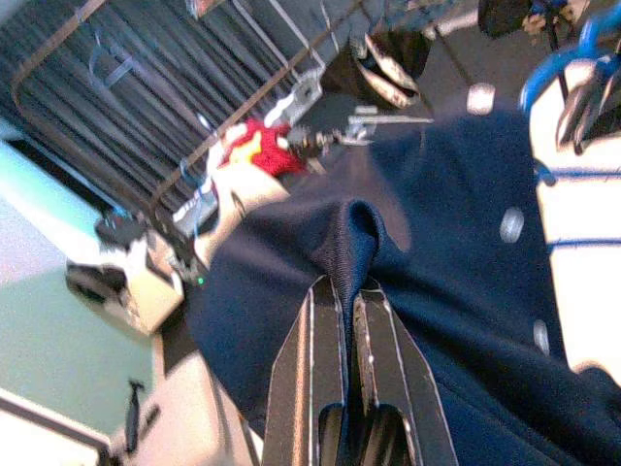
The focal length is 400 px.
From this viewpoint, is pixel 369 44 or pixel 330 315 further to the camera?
pixel 369 44

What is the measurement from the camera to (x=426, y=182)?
13.6 centimetres

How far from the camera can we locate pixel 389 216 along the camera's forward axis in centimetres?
12.8

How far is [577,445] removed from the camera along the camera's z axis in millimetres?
103

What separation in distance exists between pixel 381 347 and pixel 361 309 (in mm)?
10

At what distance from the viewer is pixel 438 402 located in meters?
0.066

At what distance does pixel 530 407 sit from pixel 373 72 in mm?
952

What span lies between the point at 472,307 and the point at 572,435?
0.132 ft

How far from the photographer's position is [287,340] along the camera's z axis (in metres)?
0.077

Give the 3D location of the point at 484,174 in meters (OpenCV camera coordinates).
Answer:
(0.060, -0.020, 0.136)

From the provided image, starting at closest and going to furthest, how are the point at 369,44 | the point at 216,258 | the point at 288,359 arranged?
1. the point at 288,359
2. the point at 216,258
3. the point at 369,44

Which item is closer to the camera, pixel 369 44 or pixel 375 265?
pixel 375 265

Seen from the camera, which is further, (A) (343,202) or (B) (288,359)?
(A) (343,202)

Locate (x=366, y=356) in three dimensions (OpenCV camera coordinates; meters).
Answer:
(0.010, 0.023, 0.073)

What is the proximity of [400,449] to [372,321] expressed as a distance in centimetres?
2.3

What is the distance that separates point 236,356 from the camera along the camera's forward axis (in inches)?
4.99

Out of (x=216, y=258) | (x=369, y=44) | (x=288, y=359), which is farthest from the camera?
(x=369, y=44)

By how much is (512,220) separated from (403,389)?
3.68 inches

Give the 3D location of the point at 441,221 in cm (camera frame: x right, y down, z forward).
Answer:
(4.3, -0.3, 13.2)

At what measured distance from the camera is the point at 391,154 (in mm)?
139

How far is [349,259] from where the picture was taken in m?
0.094

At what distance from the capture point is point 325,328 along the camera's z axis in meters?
0.078

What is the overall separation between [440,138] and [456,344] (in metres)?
0.070
